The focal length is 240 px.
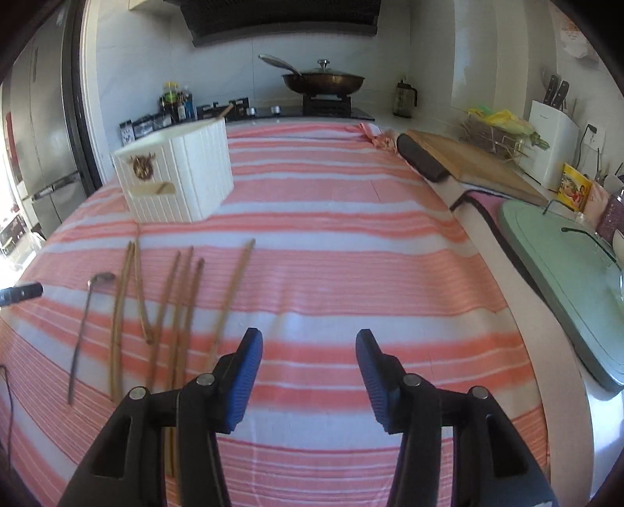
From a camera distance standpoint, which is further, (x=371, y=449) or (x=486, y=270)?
(x=486, y=270)

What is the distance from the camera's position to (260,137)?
59.7cm

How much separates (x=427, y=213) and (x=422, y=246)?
0.076 meters

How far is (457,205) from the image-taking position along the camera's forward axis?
26.7cm

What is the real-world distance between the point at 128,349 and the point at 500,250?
0.370m

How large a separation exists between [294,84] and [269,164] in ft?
1.721

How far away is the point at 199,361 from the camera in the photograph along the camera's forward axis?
0.535 ft

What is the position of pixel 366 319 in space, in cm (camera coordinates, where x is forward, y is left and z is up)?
(19.3, -4.9, -4.1)

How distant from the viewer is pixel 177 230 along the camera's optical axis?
29.2cm

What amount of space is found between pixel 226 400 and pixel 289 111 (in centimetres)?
92.8

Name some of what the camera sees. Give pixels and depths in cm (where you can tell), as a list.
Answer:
- chopsticks (179, 308): 19.8 cm
- green tray (566, 265)
- spoon (104, 277): 22.5 cm
- wooden cutting board (468, 164): 30.4 cm
- pan (324, 82): 64.1 cm

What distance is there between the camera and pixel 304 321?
19.3cm

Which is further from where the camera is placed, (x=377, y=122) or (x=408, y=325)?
(x=377, y=122)

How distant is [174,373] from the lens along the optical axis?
154 millimetres

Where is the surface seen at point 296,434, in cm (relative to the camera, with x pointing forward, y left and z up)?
(12.7, 0.7, -10.6)

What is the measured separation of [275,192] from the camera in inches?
14.00

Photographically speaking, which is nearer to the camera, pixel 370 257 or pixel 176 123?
pixel 370 257

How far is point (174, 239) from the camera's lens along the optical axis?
27.7 cm
